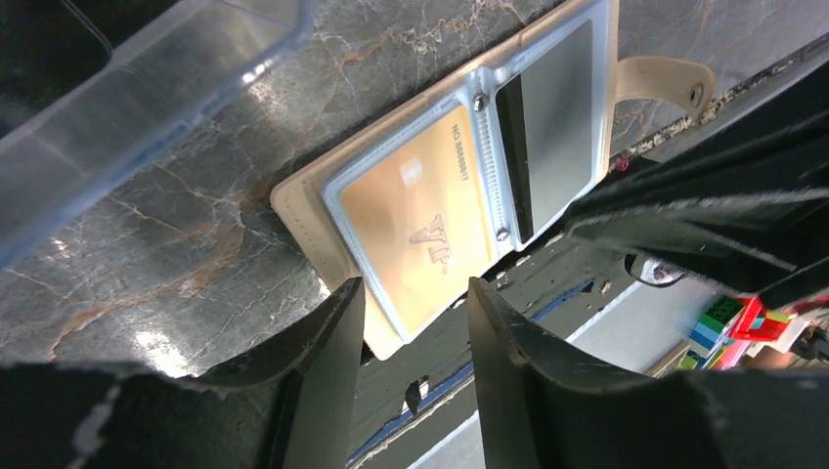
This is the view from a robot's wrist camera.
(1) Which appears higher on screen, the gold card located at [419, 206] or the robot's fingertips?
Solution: The gold card located at [419, 206].
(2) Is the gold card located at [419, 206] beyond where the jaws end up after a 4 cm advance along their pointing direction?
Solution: Nope.
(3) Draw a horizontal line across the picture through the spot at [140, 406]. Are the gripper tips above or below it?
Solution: Above.
